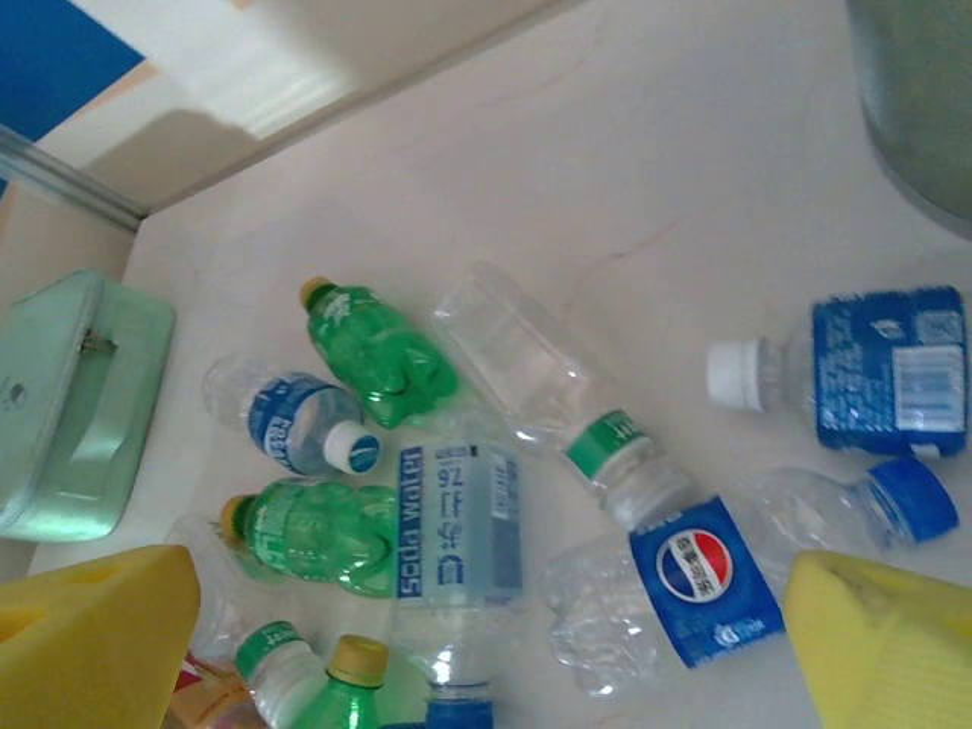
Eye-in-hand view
Q: If the gripper moved right, as seen from its wrist camera, would that carry it toward the Pepsi bottle @ (684, 585)?
A: Yes
Q: For the slowest grab of the Pepsi bottle @ (684, 585), should the gripper parked at the left or right edge of the picture be used?
A: Left
Q: If you rotated this photo by 180 degrees, would the white-capped blue-labelled bottle @ (866, 372) be the higher of the two, compared with the Pepsi bottle @ (684, 585)?
A: No
Q: Reading the image from its top edge downward, does the Pepsi bottle @ (684, 585) come before the white-capped blue-labelled bottle @ (866, 372)?
A: No
